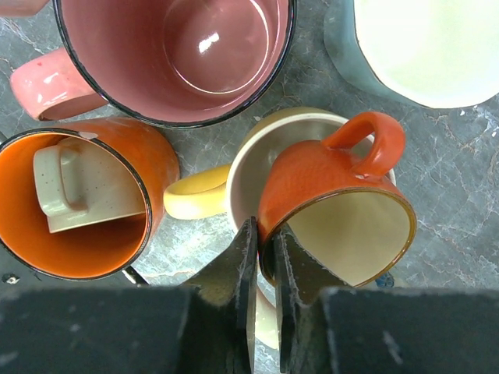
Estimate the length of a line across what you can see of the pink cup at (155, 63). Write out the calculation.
Physical span ≈ 10.1 cm
Edge pixels: (25, 63), (281, 63)
Span in the image = 281 − 25 = 256 px
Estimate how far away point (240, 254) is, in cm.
10.1
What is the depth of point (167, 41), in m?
0.222
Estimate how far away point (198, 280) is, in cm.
8.3
